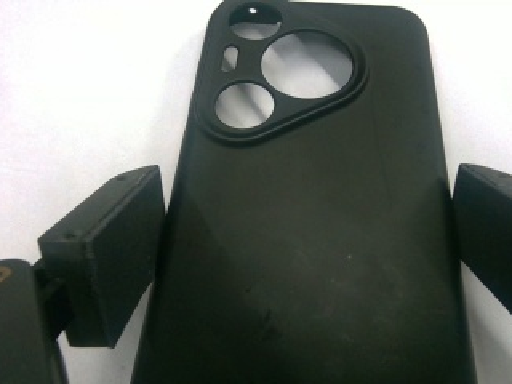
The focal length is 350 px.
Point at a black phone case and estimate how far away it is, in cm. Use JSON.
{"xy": [308, 293], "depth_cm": 7.5}
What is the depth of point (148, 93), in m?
0.119
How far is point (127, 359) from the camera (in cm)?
8.3
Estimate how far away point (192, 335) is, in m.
0.073
